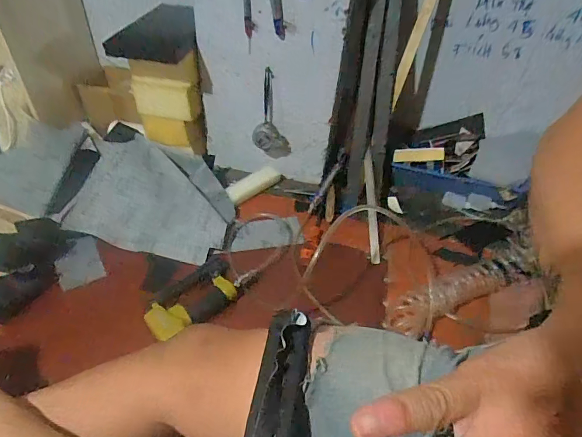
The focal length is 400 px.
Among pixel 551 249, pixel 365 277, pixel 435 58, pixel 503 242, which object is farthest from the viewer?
pixel 435 58

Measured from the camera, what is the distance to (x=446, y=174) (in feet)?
3.582

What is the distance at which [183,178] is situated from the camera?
0.999 metres

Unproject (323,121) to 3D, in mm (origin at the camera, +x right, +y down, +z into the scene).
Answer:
(79, -239, 994)

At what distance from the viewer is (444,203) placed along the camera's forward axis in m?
1.053

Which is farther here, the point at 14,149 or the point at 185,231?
the point at 14,149

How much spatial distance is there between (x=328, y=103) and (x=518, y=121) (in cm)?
55.3

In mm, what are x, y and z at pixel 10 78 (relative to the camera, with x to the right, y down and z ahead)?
(-754, -376, 1041)

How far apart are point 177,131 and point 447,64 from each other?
2.391 feet

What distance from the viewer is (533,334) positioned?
20.8 cm

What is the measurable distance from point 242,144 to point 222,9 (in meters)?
0.305

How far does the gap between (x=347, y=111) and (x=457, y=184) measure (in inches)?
13.78

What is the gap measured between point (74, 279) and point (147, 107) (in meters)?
0.476

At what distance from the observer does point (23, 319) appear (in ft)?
2.426

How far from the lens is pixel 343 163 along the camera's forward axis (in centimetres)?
107.0

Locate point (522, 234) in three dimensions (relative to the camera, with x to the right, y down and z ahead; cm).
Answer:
(55.2, 3.8, 98.3)

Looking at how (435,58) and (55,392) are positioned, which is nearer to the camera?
(55,392)

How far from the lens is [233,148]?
39.96 inches

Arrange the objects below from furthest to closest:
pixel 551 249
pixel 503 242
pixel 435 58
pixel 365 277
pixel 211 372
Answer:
pixel 435 58, pixel 503 242, pixel 365 277, pixel 211 372, pixel 551 249

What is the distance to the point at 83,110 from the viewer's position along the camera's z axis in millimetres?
1192

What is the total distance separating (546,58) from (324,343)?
0.997 meters

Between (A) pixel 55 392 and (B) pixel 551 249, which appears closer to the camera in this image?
(B) pixel 551 249

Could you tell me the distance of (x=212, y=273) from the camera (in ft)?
2.664
